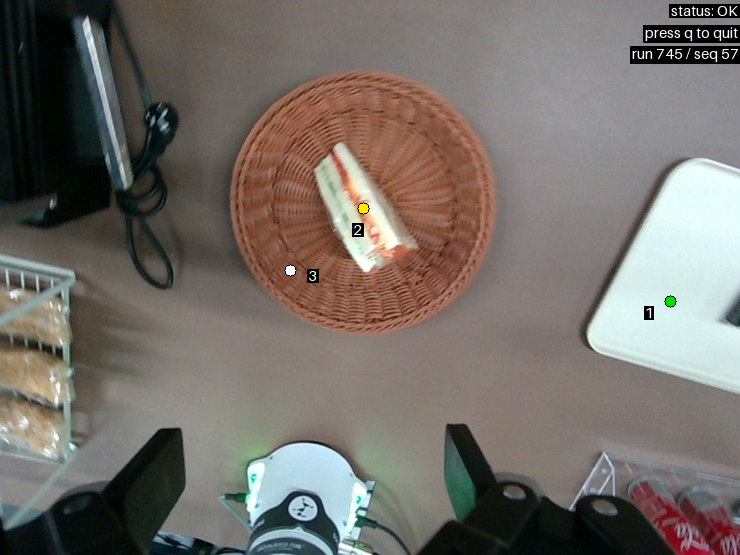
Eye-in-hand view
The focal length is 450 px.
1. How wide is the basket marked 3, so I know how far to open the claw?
29.1 cm
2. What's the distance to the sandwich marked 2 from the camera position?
45.5 cm
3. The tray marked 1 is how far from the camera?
58.0 cm
